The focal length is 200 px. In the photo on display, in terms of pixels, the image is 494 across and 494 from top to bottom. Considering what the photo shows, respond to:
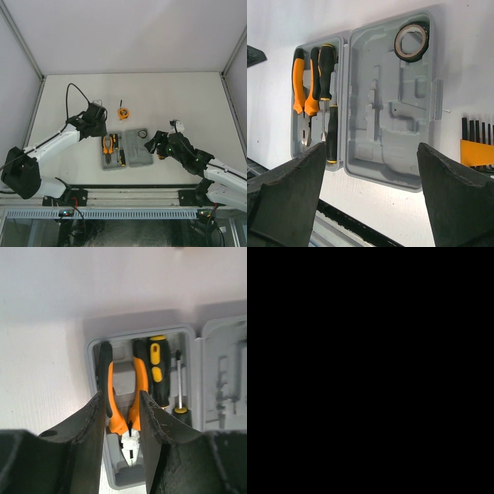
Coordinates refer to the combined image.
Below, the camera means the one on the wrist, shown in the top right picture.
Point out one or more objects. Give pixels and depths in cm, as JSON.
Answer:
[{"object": "case", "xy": [382, 103], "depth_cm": 26.3}]

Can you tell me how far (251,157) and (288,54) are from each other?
0.886 ft

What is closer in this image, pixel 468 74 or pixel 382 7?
pixel 468 74

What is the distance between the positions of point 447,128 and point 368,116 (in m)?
0.100

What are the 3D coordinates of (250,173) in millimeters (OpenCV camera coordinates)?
(-287, 119, 480)

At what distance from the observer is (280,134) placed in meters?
0.418

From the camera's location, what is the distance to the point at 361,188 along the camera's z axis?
0.294 meters

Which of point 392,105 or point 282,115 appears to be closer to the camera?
point 392,105

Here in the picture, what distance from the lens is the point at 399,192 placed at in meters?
0.258

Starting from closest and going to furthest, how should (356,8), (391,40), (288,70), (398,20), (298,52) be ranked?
1. (398,20)
2. (391,40)
3. (356,8)
4. (298,52)
5. (288,70)

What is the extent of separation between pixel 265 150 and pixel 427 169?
1.415 feet

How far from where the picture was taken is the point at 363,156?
0.913 feet

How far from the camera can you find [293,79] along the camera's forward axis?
33.8cm

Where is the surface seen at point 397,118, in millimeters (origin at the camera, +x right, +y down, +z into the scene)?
(33, -7, 243)

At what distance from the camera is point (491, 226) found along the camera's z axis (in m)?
0.059

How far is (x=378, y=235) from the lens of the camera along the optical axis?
27.8cm

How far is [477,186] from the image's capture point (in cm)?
7.0

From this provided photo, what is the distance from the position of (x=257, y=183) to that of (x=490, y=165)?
0.196 meters
